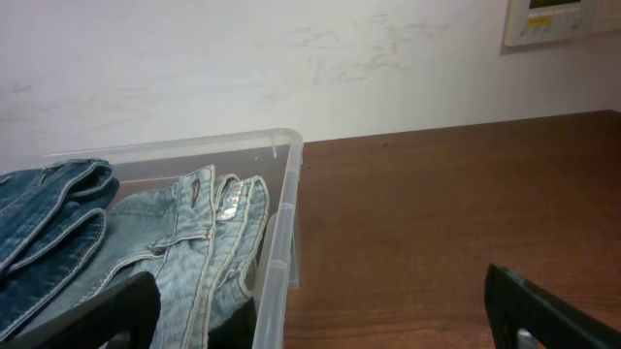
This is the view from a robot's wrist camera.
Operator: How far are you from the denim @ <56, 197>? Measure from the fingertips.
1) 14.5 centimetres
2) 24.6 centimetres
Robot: 2
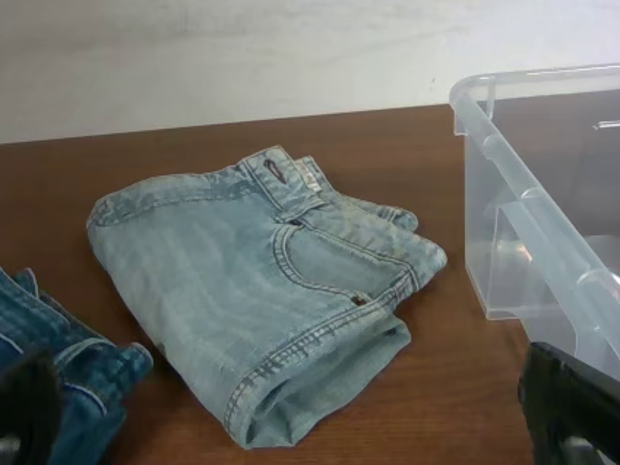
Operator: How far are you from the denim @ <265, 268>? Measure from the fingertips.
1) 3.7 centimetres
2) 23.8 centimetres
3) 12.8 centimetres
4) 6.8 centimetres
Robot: 2
